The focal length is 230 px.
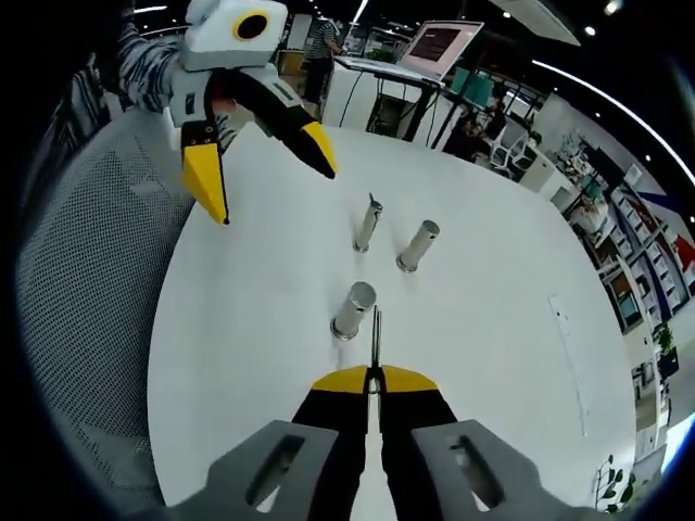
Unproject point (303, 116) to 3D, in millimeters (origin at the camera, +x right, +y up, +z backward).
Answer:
(-46, 119, -152)

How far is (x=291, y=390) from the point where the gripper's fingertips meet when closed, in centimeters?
7.7

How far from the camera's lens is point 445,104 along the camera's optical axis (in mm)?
1505

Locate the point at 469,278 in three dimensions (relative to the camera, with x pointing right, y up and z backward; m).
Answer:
(0.146, -0.017, -0.285)

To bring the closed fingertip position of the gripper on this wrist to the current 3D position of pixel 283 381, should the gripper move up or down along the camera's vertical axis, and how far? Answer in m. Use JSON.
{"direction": "down", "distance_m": 0.031}

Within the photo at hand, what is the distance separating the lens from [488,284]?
11.36 inches

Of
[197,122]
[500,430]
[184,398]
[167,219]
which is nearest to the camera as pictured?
[197,122]

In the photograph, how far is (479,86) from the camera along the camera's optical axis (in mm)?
1109

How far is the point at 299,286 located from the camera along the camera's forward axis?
8.43 inches

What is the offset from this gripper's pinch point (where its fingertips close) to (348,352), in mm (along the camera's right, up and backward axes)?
(-15, -13, -65)

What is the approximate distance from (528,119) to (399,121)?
4.295 m

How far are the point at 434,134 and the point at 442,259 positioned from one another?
1929 mm

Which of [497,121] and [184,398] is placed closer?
[184,398]

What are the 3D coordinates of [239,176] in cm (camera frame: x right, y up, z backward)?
(-17.7, 13.0, -28.4)

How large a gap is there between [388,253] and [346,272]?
2.38 inches

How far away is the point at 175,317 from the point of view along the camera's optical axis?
0.157 meters

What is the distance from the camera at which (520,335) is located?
0.824 feet

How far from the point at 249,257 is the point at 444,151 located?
2.263 metres

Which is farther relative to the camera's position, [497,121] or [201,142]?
[497,121]

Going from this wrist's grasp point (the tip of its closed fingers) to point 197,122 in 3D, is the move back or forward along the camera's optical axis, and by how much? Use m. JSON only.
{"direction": "back", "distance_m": 0.032}

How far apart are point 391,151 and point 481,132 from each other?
6.633 ft

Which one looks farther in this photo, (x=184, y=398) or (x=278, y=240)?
(x=278, y=240)

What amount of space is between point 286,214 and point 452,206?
281mm

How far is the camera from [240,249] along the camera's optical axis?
0.718ft

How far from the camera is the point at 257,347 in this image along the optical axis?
0.170 m

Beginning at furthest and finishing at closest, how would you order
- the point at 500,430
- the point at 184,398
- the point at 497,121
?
the point at 497,121 > the point at 500,430 > the point at 184,398

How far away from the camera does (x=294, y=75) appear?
123.13 inches
